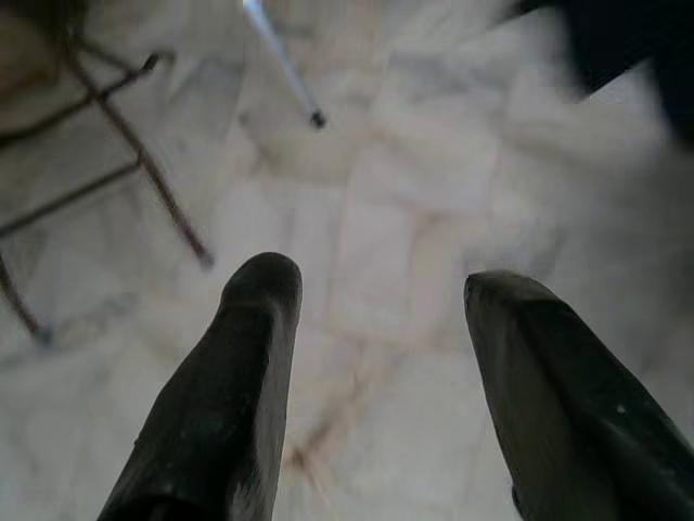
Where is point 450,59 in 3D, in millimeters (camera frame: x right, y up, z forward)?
(210, 426, 921)

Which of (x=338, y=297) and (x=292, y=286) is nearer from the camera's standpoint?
(x=292, y=286)

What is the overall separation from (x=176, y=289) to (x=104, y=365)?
0.21m

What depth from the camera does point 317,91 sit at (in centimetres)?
97.8

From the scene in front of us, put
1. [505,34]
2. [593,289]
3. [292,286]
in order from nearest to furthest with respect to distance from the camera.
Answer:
1. [292,286]
2. [593,289]
3. [505,34]

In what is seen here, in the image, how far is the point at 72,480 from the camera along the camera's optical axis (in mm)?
828

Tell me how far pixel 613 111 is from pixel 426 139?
35.7cm

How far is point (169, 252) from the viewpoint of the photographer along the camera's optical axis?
92.9 centimetres

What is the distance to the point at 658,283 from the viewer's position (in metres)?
0.80

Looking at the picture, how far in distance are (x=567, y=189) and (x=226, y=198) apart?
0.68m

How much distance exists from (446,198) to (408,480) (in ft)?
1.62

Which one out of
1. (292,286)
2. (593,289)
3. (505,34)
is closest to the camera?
(292,286)

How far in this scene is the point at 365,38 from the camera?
99.5cm

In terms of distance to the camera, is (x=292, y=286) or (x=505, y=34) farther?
(x=505, y=34)

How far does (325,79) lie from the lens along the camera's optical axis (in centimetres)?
98.5

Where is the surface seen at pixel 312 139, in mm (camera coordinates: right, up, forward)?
(-81, 260, 938)

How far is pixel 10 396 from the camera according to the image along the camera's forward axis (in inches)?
36.12

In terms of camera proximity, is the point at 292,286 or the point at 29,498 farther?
the point at 29,498

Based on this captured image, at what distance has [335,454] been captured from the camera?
0.72 metres

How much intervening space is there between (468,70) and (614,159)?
13.10 inches

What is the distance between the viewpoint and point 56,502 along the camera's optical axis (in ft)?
2.70

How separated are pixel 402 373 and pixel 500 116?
1.741ft

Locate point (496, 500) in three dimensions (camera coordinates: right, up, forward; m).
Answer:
(0.213, -0.351, 0.644)
